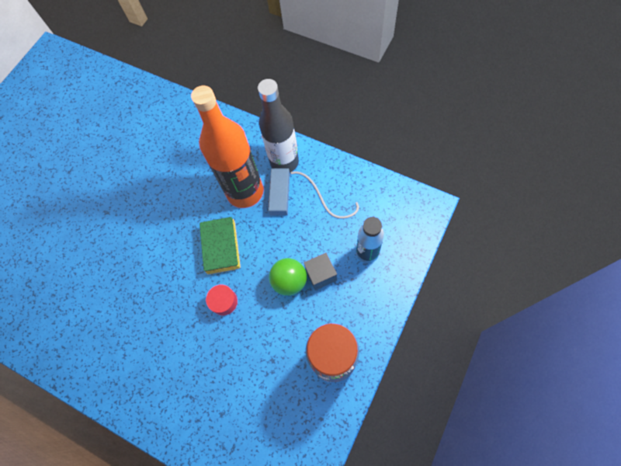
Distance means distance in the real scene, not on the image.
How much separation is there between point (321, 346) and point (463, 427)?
0.876m

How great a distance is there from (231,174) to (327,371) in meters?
0.354

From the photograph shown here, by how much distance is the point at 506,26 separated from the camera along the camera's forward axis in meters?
2.101

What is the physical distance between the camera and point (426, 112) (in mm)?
1964

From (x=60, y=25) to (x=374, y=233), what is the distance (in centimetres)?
229.4

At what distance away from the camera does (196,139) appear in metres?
0.960

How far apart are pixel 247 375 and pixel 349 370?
8.19 inches

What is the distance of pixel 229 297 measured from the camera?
804 mm

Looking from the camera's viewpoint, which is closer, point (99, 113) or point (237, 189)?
point (237, 189)

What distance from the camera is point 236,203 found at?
877 mm

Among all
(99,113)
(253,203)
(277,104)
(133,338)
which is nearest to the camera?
(277,104)

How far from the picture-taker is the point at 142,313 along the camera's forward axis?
83.5 cm

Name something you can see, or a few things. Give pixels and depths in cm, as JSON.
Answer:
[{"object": "bottle", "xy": [227, 152], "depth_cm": 71.4}, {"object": "block", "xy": [279, 192], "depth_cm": 87.7}, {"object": "sponge", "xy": [219, 245], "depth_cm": 84.4}]

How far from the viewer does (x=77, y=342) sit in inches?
32.41

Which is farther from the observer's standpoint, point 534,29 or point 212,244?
point 534,29

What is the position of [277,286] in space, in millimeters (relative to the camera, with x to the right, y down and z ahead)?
(-56, 91, 782)

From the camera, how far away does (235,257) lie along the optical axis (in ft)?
2.737

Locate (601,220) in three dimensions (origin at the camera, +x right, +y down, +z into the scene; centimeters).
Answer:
(111.3, -4.6, 174.6)
